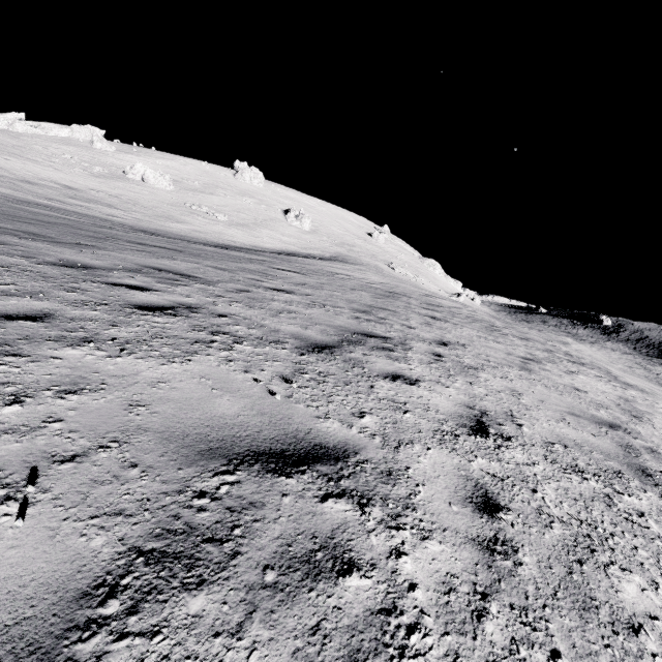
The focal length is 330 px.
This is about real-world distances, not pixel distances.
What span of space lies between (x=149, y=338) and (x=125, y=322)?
49 cm

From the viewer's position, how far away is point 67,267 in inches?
198

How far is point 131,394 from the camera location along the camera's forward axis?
2.31m

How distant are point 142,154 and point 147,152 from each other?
3.15 m

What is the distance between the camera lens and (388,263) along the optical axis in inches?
2472

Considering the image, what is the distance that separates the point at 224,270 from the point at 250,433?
7.58m

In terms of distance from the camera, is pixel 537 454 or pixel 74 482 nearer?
pixel 74 482

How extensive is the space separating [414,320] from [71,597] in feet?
30.3

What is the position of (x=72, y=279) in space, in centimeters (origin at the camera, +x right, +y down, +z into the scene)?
(-350, -69, 449)

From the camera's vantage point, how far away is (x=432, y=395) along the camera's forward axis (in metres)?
4.04

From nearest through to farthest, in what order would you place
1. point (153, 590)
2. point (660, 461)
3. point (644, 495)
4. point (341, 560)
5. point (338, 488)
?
1. point (153, 590)
2. point (341, 560)
3. point (338, 488)
4. point (644, 495)
5. point (660, 461)

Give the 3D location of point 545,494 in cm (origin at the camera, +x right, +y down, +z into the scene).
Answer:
(174, 133, 268)

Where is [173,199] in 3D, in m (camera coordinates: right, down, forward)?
(-23.02, -19.25, 48.31)

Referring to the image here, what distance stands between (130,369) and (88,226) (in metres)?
15.4

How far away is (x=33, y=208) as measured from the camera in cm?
1703

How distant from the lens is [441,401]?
12.9ft

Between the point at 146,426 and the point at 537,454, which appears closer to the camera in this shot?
the point at 146,426

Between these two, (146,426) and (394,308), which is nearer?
(146,426)

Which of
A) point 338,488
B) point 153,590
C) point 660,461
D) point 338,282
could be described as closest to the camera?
point 153,590

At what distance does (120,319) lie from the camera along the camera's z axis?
3.58m

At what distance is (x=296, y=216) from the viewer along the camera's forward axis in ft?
208

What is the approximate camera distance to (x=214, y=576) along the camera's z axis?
130 centimetres

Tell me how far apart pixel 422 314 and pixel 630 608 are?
9.84m
